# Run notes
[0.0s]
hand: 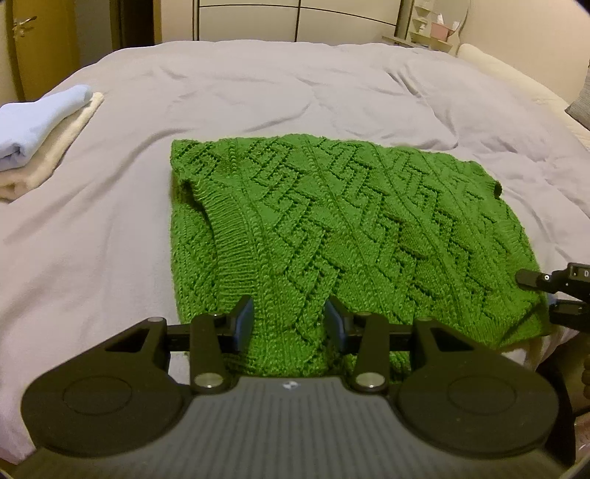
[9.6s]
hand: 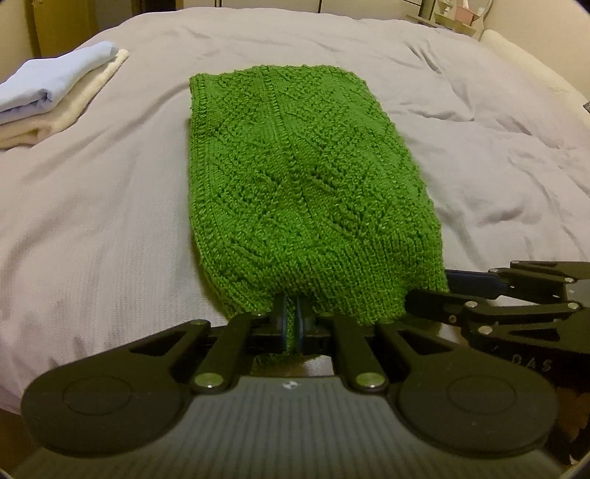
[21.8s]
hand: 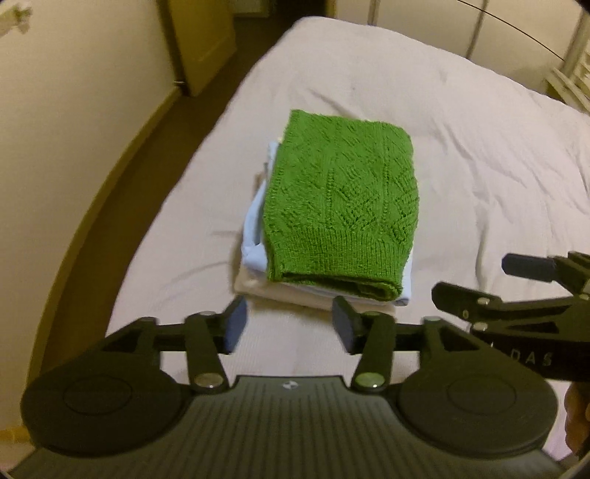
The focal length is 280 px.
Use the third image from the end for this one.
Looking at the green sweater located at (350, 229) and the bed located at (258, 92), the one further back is the bed.
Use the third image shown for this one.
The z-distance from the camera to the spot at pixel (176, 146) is 127.3 centimeters.
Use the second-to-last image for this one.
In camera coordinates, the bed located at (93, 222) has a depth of 18.0 centimeters.
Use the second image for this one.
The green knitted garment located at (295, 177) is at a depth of 17.9 centimeters.
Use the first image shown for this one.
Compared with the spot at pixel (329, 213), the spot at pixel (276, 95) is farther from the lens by 27.1 centimeters.
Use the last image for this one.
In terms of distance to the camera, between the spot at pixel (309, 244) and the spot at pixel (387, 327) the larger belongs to the spot at pixel (309, 244).
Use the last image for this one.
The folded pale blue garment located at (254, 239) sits 31.2 centimeters from the camera.
